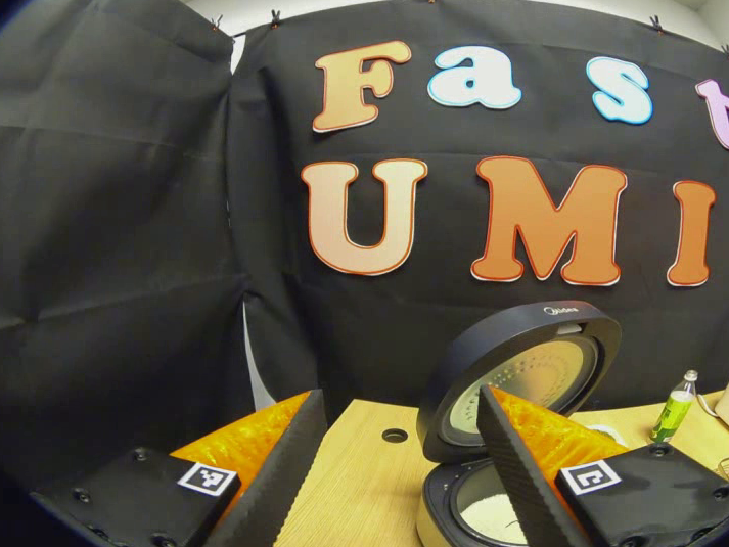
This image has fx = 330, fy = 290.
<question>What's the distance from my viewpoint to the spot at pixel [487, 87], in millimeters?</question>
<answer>628</answer>
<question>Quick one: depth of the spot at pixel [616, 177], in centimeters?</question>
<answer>52.9</answer>
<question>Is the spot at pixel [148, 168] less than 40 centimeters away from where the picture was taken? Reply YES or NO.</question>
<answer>NO</answer>
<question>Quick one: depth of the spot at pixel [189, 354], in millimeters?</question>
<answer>735</answer>
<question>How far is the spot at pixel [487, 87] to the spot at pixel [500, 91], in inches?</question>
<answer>1.4</answer>
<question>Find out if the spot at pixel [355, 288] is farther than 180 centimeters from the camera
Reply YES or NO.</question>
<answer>NO</answer>
